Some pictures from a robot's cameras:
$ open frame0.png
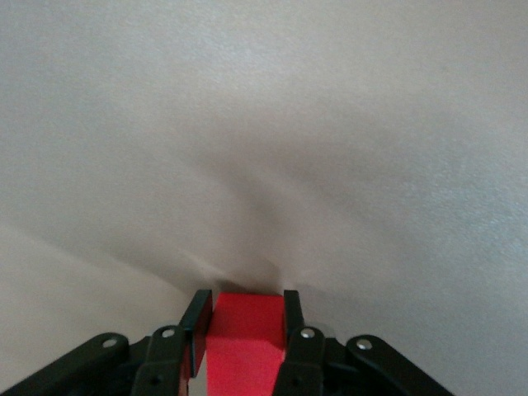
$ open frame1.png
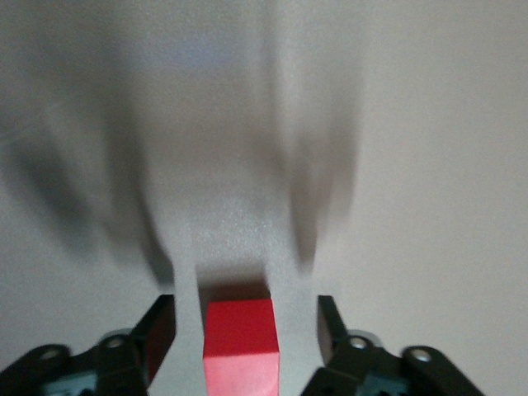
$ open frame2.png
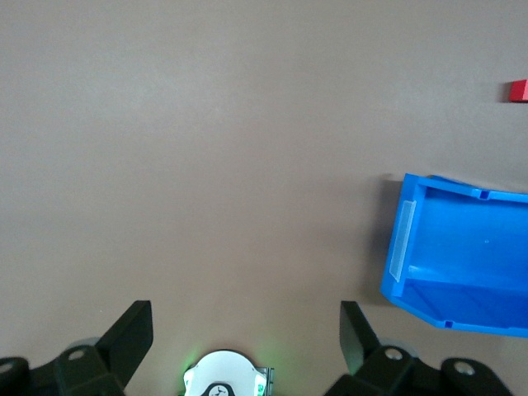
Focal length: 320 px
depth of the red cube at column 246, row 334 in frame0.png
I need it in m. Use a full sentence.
The range from the camera to the red cube at column 246, row 334 in frame0.png is 0.138 meters.
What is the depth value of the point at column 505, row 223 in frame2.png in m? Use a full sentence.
The camera's distance to the point at column 505, row 223 in frame2.png comes out to 0.631 meters.
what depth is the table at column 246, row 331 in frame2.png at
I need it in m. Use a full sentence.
Judging by eye, the table at column 246, row 331 in frame2.png is 0.688 meters from the camera.
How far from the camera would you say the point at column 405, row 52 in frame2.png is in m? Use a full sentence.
The distance from the camera to the point at column 405, row 52 in frame2.png is 0.577 meters.
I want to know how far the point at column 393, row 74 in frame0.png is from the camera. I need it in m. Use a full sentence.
The depth of the point at column 393, row 74 in frame0.png is 0.127 meters.
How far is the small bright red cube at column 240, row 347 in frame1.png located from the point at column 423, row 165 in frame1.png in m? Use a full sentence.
Between the small bright red cube at column 240, row 347 in frame1.png and the point at column 423, row 165 in frame1.png, the distance is 0.115 meters.
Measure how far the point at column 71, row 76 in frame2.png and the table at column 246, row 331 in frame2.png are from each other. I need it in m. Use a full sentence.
The 3D distance between the point at column 71, row 76 in frame2.png and the table at column 246, row 331 in frame2.png comes to 0.616 meters.
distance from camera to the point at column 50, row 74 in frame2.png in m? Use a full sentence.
The picture puts the point at column 50, row 74 in frame2.png at a depth of 0.600 meters.
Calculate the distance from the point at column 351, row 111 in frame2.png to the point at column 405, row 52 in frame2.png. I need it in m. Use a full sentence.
The distance separating the point at column 351, row 111 in frame2.png and the point at column 405, row 52 in frame2.png is roughly 0.139 meters.
